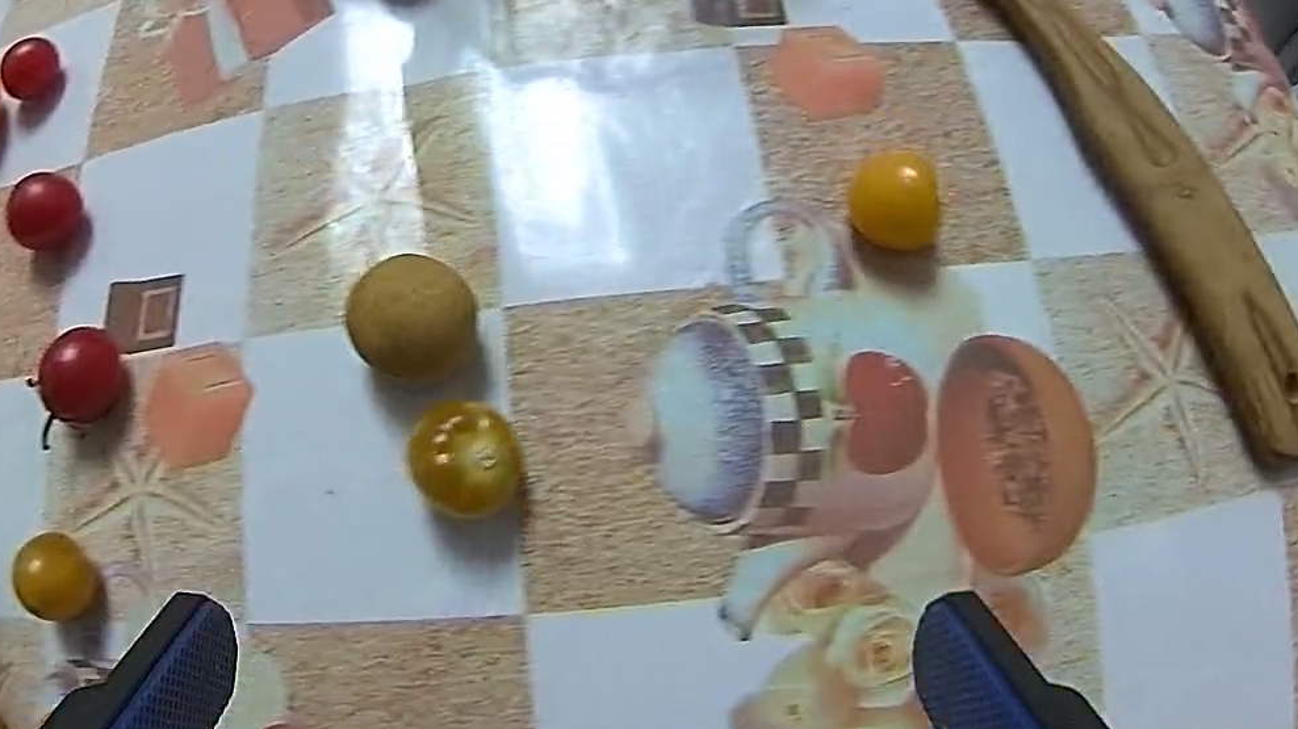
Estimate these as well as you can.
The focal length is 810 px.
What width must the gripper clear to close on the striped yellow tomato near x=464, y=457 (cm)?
2.2 cm.
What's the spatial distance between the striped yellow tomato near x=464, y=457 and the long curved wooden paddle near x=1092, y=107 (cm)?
17.5 cm.
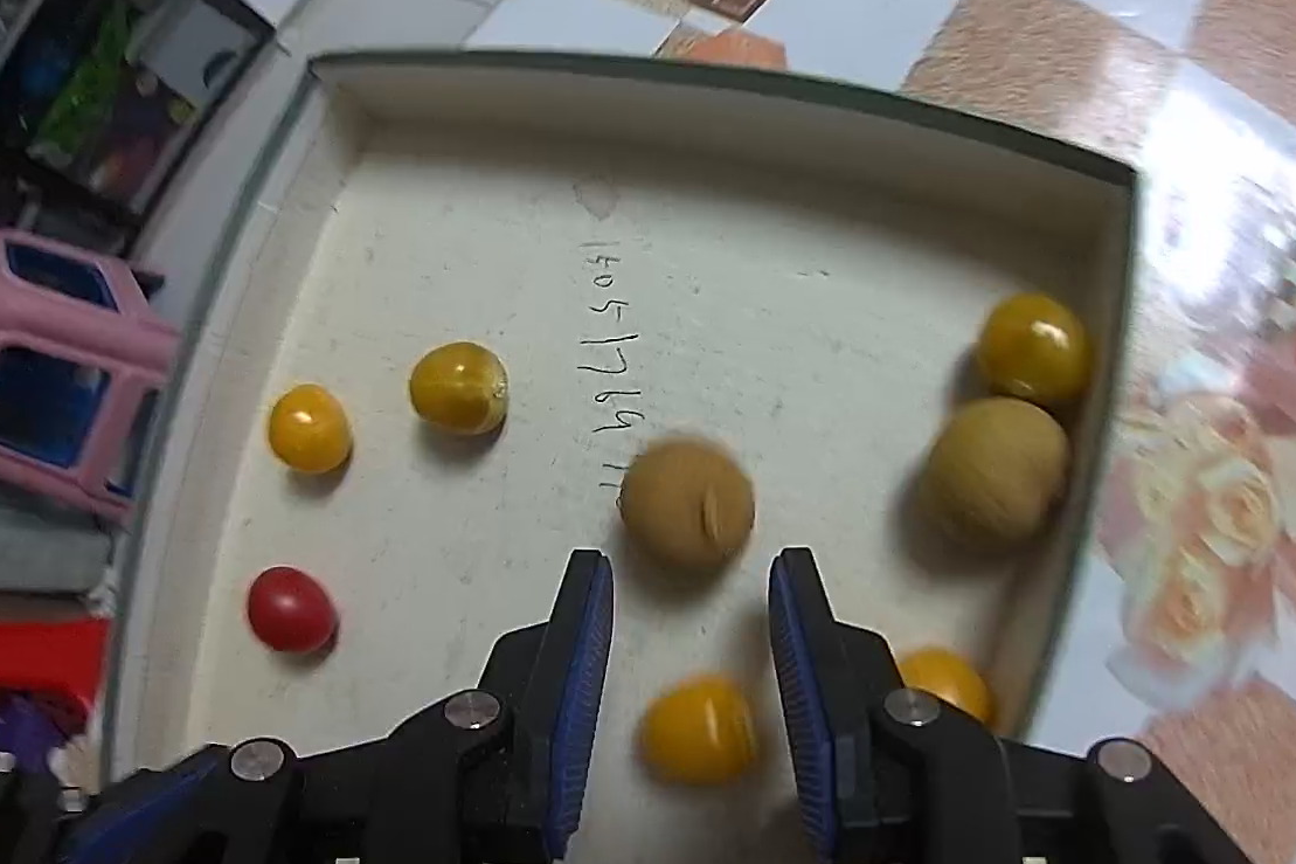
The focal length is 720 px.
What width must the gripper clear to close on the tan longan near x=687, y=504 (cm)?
2.6 cm.
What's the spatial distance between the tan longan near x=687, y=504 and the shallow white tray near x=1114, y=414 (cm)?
7.4 cm.
